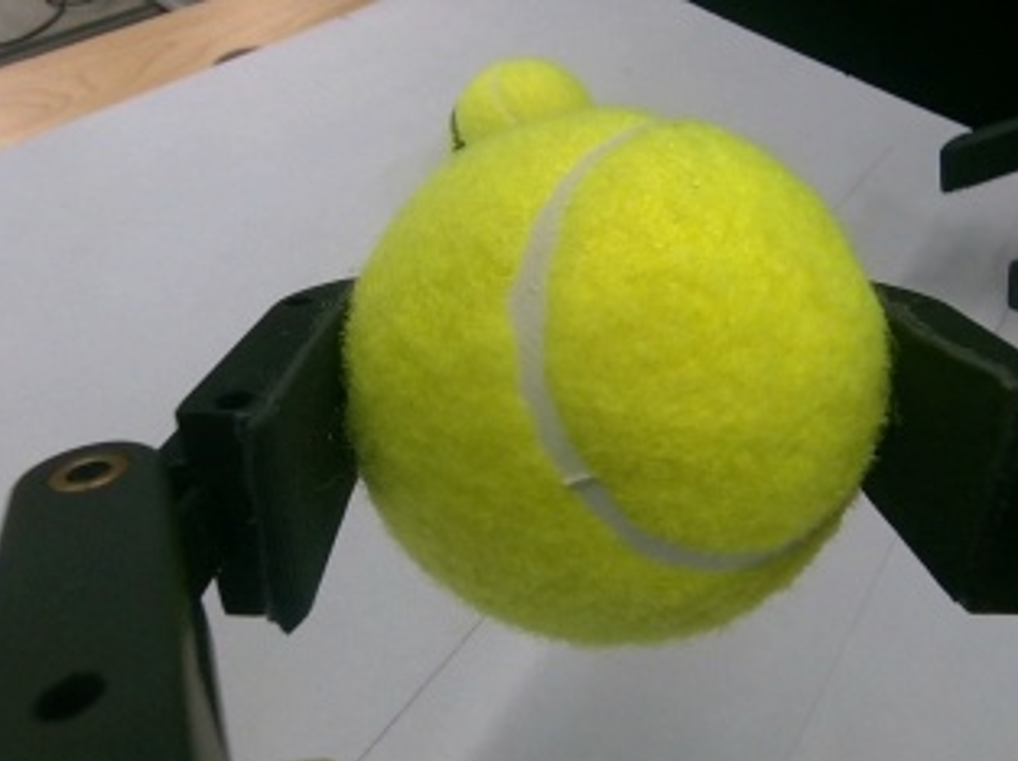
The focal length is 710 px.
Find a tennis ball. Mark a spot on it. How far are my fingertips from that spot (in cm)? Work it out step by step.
Where the fingertips would meet: pixel (587, 359), depth ≈ 10.8 cm
Tennis ball: pixel (525, 89), depth ≈ 27.9 cm
Forward = object depth - fingertip depth = 27.9 - 10.8 = 17.1 cm
Right of the fingertips ≈ -1.7 cm
Down from the fingertips ≈ -11.5 cm
Straight-line distance = √(forward² + right² + down²) = √(17.1² + (-1.7)² + (-11.5)²) = 20.7 cm
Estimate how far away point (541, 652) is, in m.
0.208
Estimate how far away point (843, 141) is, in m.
0.407
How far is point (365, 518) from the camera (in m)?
0.226
